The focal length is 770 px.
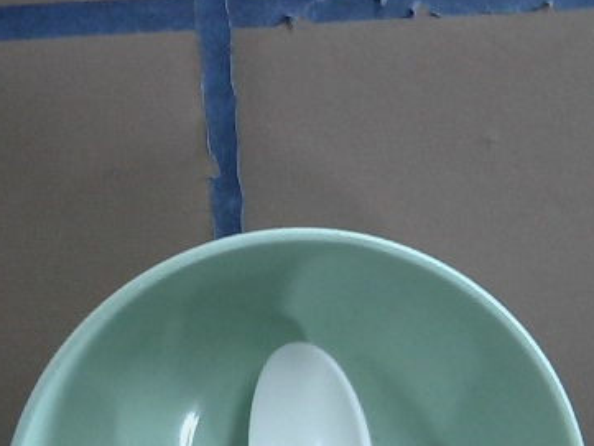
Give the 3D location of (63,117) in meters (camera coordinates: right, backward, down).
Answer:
(-0.067, -0.220, -0.030)

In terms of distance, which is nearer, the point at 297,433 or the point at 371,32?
the point at 297,433

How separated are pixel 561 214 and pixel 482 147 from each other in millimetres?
32

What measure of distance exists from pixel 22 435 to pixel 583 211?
170mm

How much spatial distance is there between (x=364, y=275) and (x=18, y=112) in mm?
109

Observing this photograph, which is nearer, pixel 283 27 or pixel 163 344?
pixel 163 344

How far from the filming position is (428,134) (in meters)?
0.229

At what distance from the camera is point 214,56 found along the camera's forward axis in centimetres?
22.4

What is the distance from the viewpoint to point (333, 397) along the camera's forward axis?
21.1 centimetres

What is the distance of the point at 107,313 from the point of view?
0.174 meters

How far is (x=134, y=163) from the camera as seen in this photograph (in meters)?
0.222

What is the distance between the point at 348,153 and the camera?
227 mm

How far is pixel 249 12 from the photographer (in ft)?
0.738

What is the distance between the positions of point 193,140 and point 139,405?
0.077m

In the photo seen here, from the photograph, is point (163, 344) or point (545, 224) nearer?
point (163, 344)

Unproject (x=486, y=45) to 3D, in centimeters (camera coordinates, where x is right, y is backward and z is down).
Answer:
(5.6, -23.1, -5.2)

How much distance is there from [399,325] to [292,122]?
0.067 metres

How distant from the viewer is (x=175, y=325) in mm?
197

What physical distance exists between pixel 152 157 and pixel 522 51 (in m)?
0.113

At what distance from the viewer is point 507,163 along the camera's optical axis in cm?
23.2

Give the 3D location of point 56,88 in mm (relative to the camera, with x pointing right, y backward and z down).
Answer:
(-69, -220, -39)
